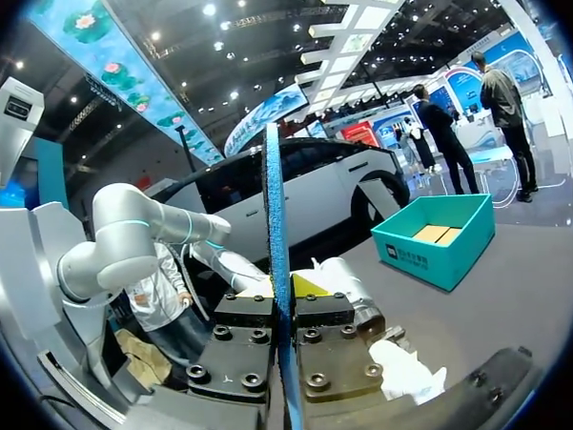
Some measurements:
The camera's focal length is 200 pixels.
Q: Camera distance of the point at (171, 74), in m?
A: That's 4.04m.
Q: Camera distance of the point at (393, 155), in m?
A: That's 2.83m.
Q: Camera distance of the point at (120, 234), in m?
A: That's 0.26m.
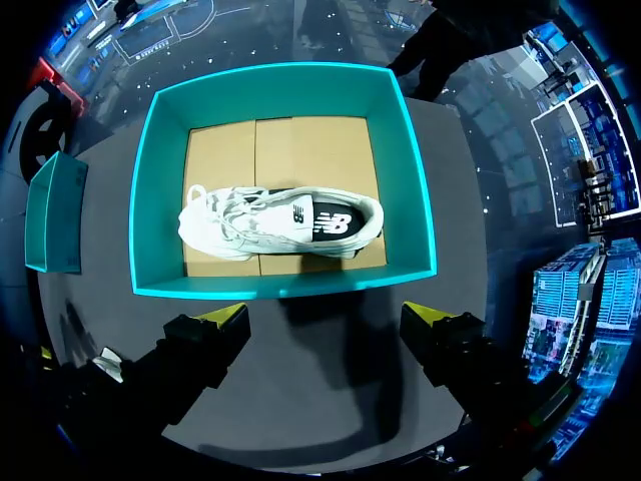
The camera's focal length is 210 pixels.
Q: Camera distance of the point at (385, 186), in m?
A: That's 0.34m.
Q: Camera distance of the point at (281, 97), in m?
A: That's 0.29m.
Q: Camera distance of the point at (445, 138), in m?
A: That's 0.41m.
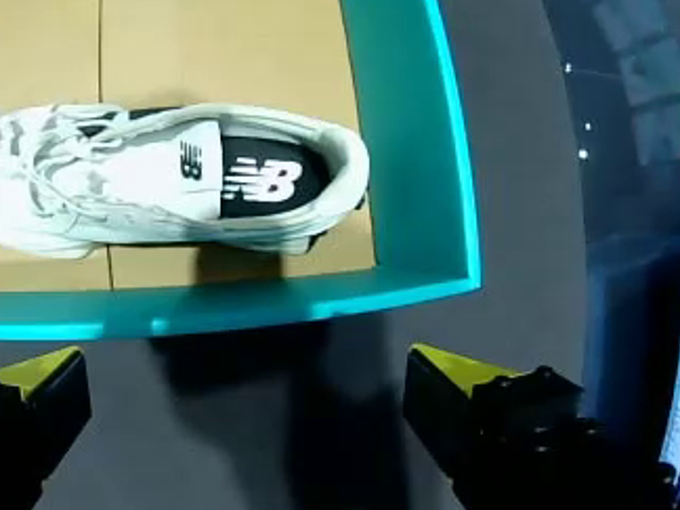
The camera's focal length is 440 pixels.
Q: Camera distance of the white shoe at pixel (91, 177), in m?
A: That's 0.21m.
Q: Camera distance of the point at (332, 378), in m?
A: That's 0.37m.
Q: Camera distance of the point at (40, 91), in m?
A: That's 0.28m.
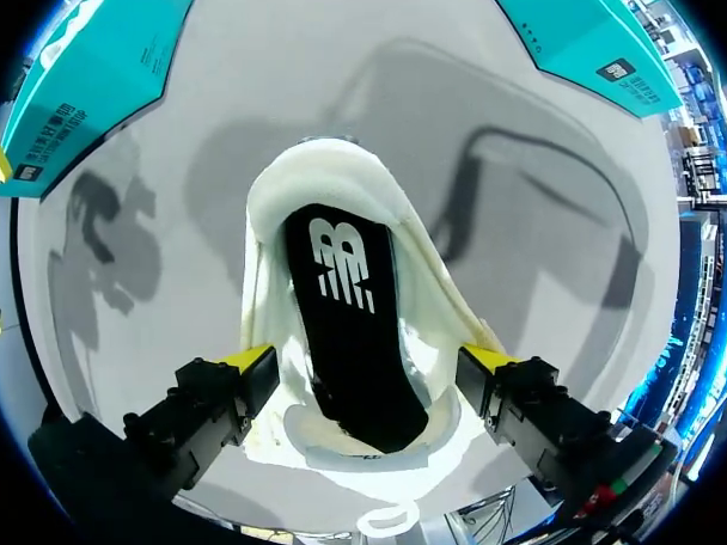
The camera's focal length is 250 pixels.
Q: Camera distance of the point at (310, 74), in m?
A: That's 0.16m.
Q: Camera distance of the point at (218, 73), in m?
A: That's 0.15m.
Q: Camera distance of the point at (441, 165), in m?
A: That's 0.18m.
